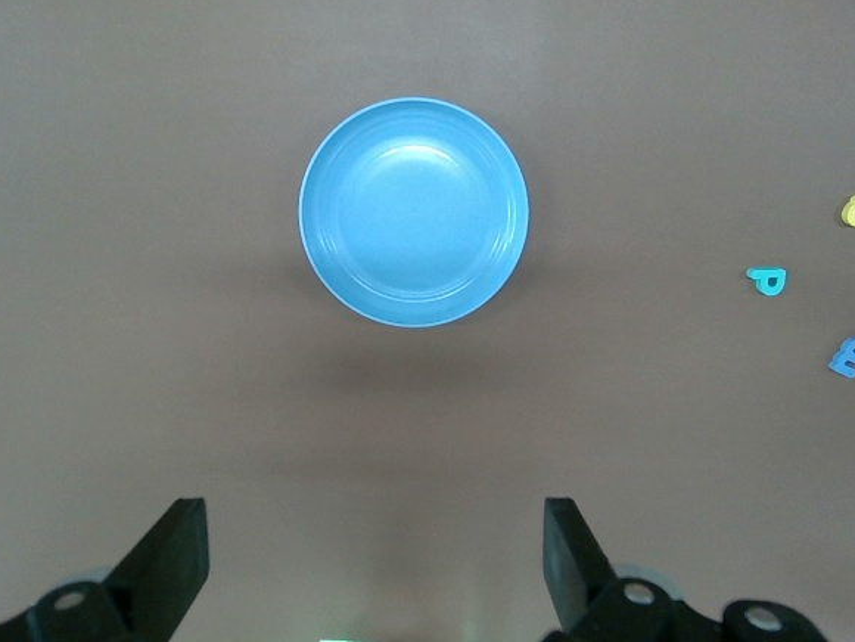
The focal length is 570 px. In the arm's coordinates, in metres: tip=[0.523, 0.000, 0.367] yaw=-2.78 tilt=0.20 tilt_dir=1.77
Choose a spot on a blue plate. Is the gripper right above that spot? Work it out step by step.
Blue plate: pixel (412, 213)
Going straight down, the gripper lands at: (414, 247)
Offset right in the image: about -0.002 m
Offset up in the image: about 0.032 m
Image right, in the arm's axes = (cos(yaw), sin(yaw)) = (cos(-2.78), sin(-2.78)) = (-0.935, -0.354)
Image up, in the arm's axes = (-sin(yaw), cos(yaw)) = (0.354, -0.935)
Move = offset right * image right + offset up * image up = -0.002 * (-0.935, -0.354) + 0.032 * (0.354, -0.935) = (0.013, -0.029) m
New position = tip + move = (0.523, 0.000) + (0.013, -0.029) = (0.536, -0.029) m
Distance to move = sqrt(0.013^2 + (-0.029)^2) = 0.032 m
Lined up (within 0.02 m)? 0.032 >= 0.02, so no
